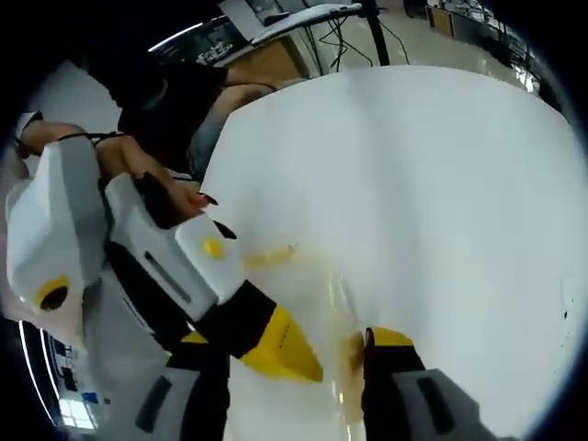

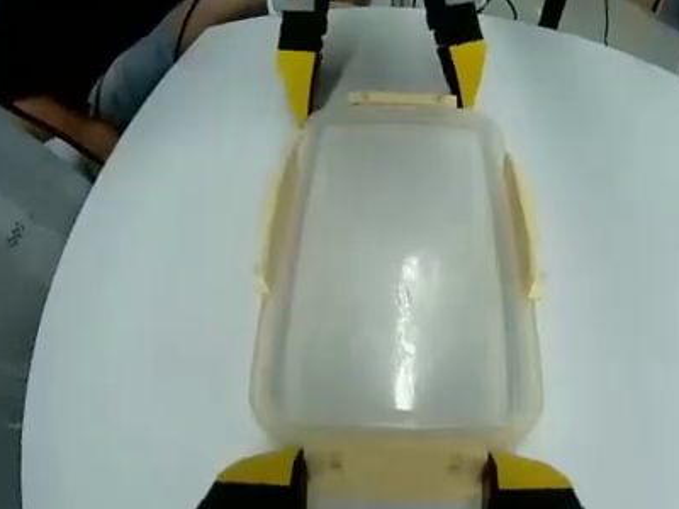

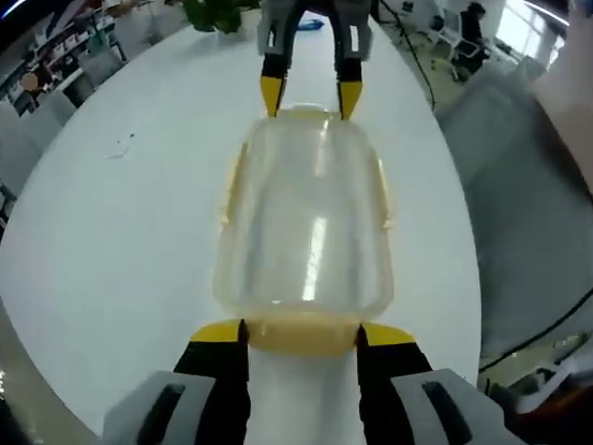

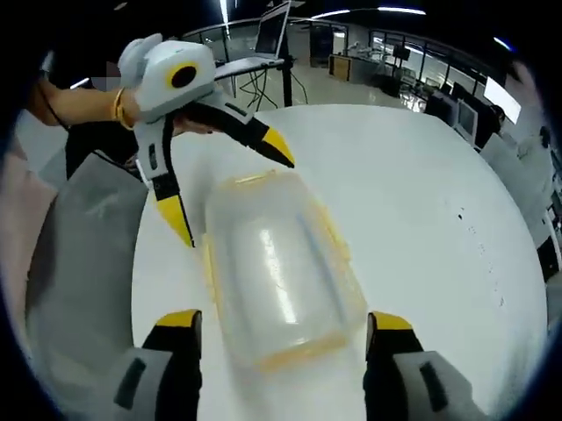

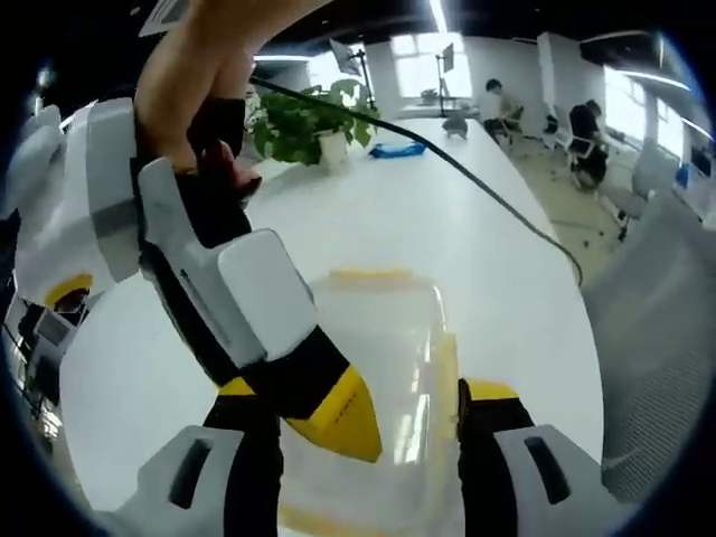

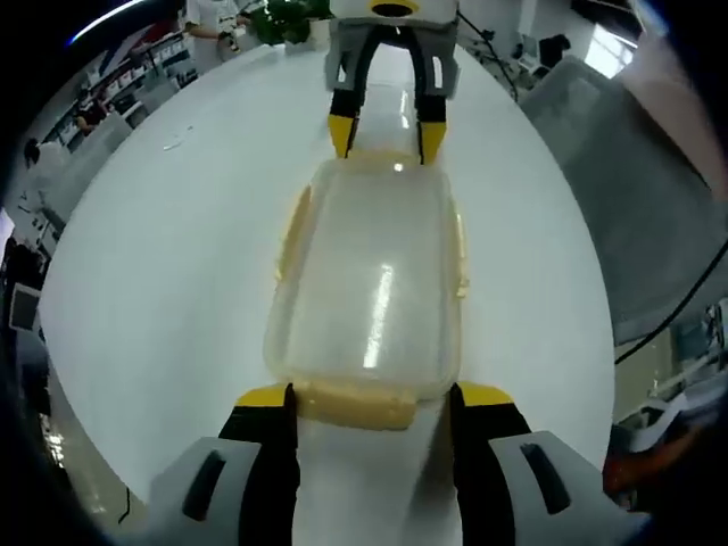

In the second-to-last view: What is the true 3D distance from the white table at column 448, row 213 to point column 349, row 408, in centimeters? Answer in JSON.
{"result_cm": 35.8}

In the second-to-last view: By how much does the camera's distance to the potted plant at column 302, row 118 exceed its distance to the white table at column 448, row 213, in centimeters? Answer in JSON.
{"result_cm": 12.6}

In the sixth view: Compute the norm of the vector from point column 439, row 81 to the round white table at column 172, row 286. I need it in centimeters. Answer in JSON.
{"result_cm": 27.1}

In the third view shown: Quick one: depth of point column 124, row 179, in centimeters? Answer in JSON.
{"result_cm": 28.6}

